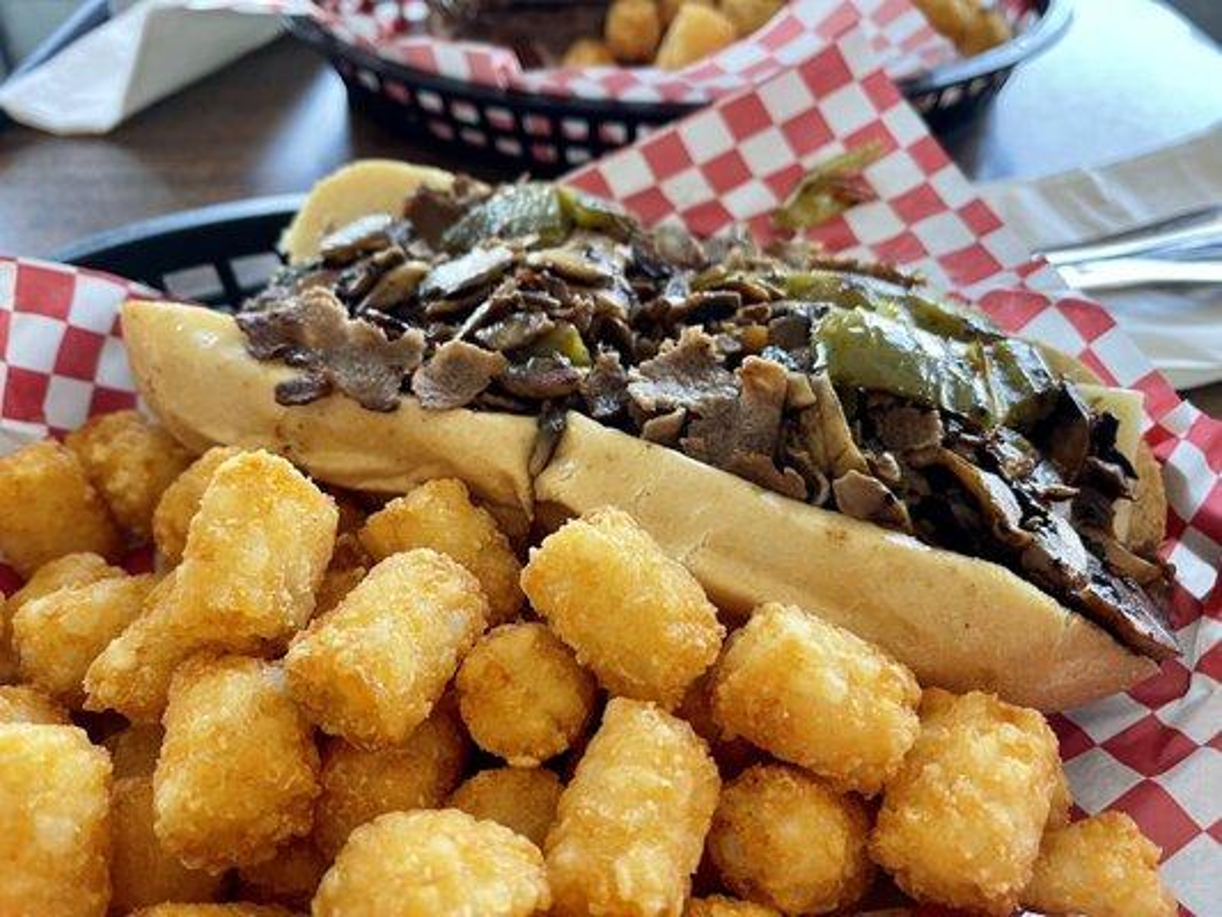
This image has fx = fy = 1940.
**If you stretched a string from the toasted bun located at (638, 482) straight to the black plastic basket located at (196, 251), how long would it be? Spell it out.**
seventeen centimetres

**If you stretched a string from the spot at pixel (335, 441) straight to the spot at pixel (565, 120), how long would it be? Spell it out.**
eighteen centimetres

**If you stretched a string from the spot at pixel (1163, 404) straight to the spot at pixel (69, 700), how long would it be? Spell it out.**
twenty-three centimetres

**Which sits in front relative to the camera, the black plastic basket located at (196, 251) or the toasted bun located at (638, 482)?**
the toasted bun

